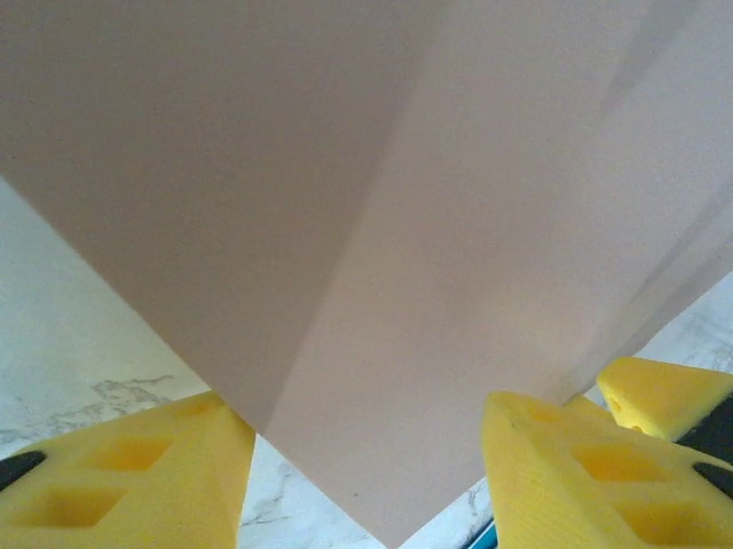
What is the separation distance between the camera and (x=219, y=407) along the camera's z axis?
80mm

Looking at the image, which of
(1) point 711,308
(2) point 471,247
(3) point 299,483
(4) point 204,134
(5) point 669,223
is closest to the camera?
(4) point 204,134

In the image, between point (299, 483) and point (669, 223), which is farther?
point (669, 223)

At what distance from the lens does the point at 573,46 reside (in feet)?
0.32

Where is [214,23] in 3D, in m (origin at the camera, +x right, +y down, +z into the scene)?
(-0.021, -0.034, 0.061)

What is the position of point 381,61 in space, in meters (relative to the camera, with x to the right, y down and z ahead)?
(0.003, -0.036, 0.077)

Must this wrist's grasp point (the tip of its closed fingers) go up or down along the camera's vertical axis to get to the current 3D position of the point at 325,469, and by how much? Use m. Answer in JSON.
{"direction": "down", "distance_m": 0.026}

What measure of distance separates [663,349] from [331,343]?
244 mm

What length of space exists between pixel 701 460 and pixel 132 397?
0.10m

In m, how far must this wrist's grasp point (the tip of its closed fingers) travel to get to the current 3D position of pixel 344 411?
0.02

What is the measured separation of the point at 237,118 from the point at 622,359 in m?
0.17

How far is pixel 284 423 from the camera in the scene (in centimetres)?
10.5

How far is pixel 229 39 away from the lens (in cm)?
6.3

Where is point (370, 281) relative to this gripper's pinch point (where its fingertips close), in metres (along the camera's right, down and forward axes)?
(0.000, -0.028, 0.005)

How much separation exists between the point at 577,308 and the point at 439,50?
115 millimetres

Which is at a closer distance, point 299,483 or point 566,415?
point 566,415

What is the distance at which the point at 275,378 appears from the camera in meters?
0.10

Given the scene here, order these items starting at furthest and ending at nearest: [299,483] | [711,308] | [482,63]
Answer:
[711,308] → [299,483] → [482,63]

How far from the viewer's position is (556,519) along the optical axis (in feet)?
0.20

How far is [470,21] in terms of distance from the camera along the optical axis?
80mm

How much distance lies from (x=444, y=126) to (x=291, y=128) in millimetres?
33

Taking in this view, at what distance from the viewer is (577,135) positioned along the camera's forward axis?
113 mm

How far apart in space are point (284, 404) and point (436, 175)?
6.1 centimetres

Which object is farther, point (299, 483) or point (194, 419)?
point (299, 483)

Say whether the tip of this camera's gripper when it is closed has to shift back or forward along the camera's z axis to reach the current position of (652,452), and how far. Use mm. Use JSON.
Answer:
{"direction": "back", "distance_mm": 29}

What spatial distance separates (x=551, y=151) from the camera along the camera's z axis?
0.11m

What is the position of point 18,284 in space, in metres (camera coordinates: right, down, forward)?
(-0.051, 0.002, 0.066)
